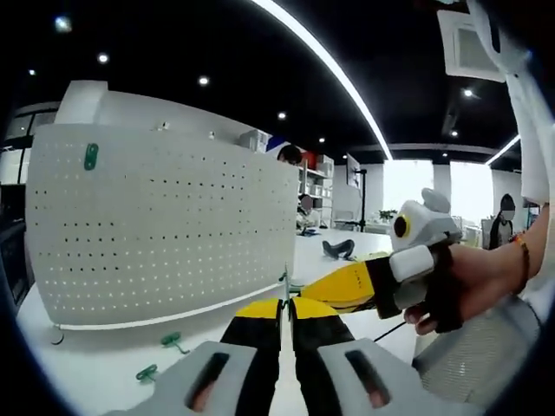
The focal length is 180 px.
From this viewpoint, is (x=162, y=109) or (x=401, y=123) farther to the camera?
(x=401, y=123)

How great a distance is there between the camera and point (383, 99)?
2.538 metres

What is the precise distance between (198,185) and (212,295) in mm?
249

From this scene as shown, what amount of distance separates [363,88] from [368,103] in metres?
0.488

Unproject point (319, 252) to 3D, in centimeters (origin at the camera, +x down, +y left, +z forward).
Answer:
(22.1, -20.5, 97.6)

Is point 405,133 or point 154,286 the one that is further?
point 405,133

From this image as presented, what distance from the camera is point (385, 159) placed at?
5069 millimetres

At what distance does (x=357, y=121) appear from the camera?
3.496 meters

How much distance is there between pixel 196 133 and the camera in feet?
8.492

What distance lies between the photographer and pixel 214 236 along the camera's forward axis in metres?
0.371

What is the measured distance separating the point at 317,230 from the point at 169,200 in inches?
65.72

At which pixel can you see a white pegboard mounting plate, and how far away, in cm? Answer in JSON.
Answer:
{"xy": [165, 225], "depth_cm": 28.8}

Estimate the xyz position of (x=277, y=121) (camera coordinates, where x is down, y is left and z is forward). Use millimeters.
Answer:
(-2031, 113, 3764)

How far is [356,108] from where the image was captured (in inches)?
119.09

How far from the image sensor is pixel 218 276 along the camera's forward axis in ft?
1.252

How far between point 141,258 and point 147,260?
13mm

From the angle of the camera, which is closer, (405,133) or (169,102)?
(169,102)

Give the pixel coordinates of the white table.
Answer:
[88, 373]

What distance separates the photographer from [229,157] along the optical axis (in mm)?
383
